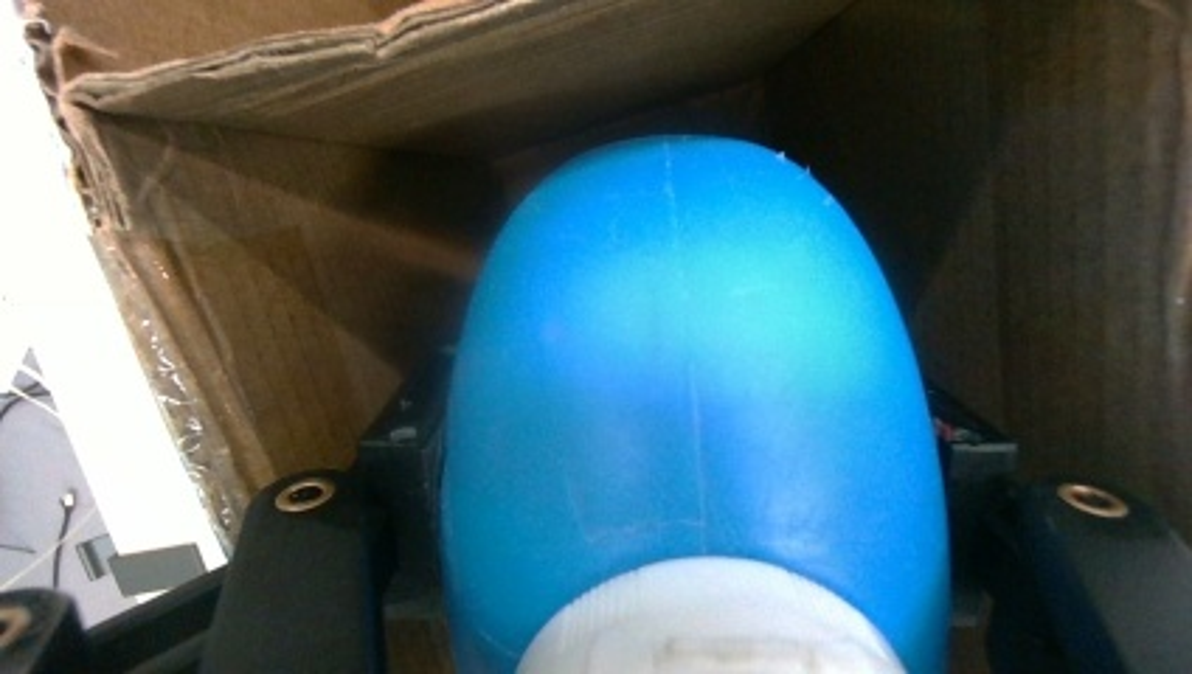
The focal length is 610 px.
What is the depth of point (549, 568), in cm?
6.5
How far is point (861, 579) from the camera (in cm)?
6.4
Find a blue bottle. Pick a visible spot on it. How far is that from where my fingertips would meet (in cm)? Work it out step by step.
Where the fingertips would meet: pixel (648, 378), depth ~ 11.4 cm
Blue bottle: pixel (690, 408), depth ~ 6.6 cm
Ahead = object depth - fingertip depth = 6.6 - 11.4 = -4.8 cm
Right of the fingertips ~ 0.1 cm
Down from the fingertips ~ 0.0 cm
Straight-line distance = sqrt(ahead**2 + right**2 + down**2) = sqrt((-4.8)**2 + 0.1**2 + 0.0**2) = 4.8 cm
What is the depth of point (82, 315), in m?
0.262
